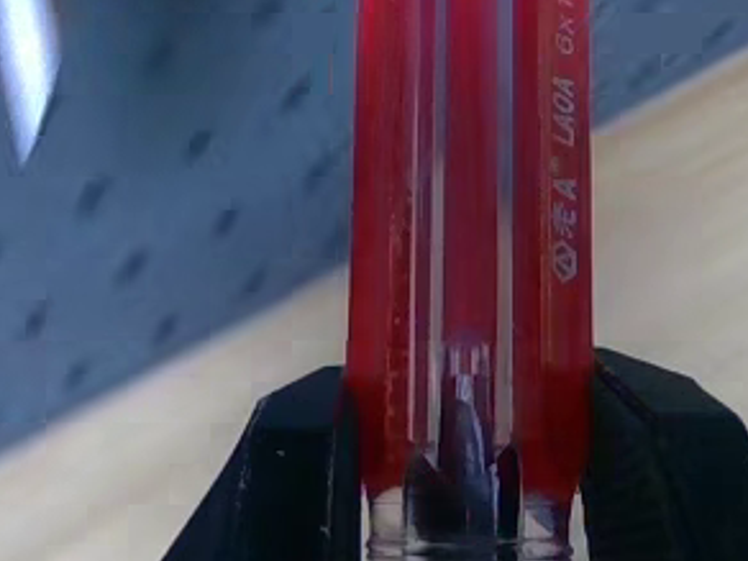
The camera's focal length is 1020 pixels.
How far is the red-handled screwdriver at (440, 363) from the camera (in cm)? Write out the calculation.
True size ≈ 2.2 cm
Opposite edges: (349, 364), (590, 362)
Size in pixels = √((590 − 349)² + (364 − 362)²) = 241 px
Depth = focal length × true size / size in pixels = 1020 × 2.2 / 241 = 9.3 cm
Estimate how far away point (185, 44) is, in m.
0.177
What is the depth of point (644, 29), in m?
0.256
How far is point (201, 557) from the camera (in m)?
0.071
